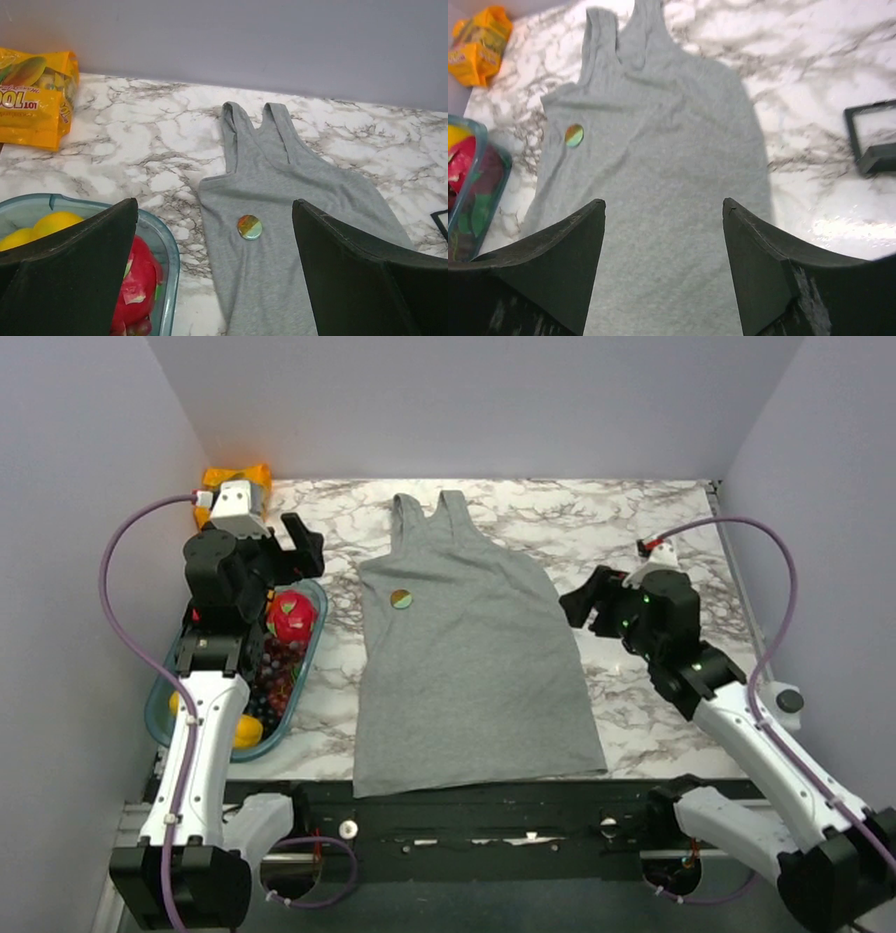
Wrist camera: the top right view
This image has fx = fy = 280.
- Out of point <824, 61> and the brooch at <574, 135>, which one is the farther away?
A. point <824, 61> B. the brooch at <574, 135>
- B
- Need depth of point <854, 89> from the camera.
A. 64.1cm B. 33.0cm C. 17.0cm D. 8.8cm
- B
- quick check: point <856, 42> or point <567, 36> closer to cam?
A. point <856, 42> B. point <567, 36>
- A
- What's the depth to point <601, 55>?
A. 94.8cm B. 53.6cm
- B
- Looking at this photo, what's the depth of point <698, 39>?
A. 456.1cm B. 97.4cm C. 45.0cm D. 210.8cm
- C
- In this picture, how far from the camera is point <495, 75>?
A. 248.7cm B. 473.6cm C. 68.6cm D. 130.6cm
- C
